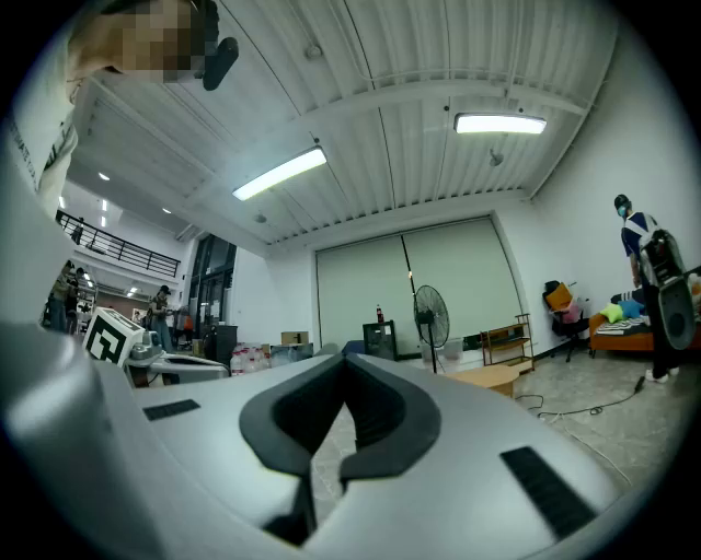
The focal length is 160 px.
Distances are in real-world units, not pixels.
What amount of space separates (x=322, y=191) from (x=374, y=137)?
105.4cm

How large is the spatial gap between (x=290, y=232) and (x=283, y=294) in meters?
1.278

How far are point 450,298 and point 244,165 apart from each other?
3.433 metres

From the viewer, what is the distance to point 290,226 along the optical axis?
3.024 metres

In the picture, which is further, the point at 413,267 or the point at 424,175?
the point at 413,267

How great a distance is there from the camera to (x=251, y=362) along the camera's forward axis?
2.145m

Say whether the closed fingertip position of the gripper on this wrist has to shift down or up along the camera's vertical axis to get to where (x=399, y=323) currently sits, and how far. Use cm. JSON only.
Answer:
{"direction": "down", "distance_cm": 70.8}

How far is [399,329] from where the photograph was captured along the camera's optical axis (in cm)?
254.7

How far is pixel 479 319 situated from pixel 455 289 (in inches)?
24.51

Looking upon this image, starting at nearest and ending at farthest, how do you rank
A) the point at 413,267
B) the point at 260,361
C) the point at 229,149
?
the point at 229,149
the point at 260,361
the point at 413,267

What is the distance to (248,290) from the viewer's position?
358.1cm

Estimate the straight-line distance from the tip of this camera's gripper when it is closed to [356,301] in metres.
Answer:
2.816

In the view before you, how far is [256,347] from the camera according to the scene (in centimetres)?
277.0

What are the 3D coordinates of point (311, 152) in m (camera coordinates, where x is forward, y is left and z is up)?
(1.286, 0.331, 1.135)

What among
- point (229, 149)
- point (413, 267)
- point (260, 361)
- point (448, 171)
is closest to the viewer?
point (229, 149)

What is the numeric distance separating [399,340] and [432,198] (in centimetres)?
248.0

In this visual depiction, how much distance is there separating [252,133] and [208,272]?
5.618 m

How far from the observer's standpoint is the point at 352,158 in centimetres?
175.0

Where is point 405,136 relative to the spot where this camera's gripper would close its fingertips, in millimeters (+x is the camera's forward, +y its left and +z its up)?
(1363, -656, 1632)

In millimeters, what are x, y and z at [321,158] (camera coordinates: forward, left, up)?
(1359, 250, 1123)

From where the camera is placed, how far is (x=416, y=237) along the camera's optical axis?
281.2 cm

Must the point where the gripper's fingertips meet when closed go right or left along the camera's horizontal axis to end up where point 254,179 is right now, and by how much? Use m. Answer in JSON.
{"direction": "left", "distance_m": 0.977}

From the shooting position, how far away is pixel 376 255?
9.789 feet

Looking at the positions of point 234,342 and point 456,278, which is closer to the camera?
point 456,278

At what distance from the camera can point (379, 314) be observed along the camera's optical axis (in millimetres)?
2182

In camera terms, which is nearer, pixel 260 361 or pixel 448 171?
pixel 448 171

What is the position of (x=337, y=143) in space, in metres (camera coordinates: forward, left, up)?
(1.543, 0.111, 1.474)
